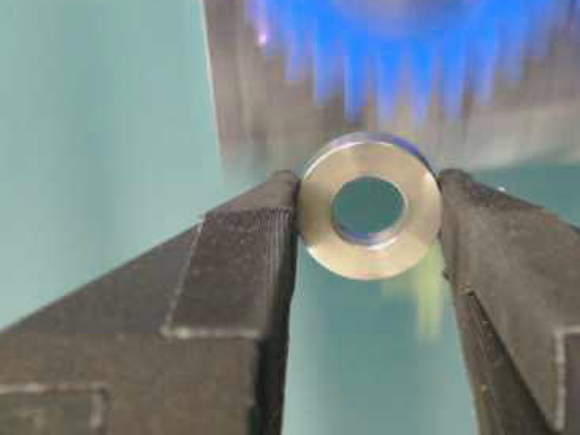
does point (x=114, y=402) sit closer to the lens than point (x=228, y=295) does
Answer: Yep.
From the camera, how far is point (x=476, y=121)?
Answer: 23.2 cm.
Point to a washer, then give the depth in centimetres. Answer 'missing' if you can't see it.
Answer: (x=368, y=206), 26.6 cm
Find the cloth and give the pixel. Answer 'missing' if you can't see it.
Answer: missing
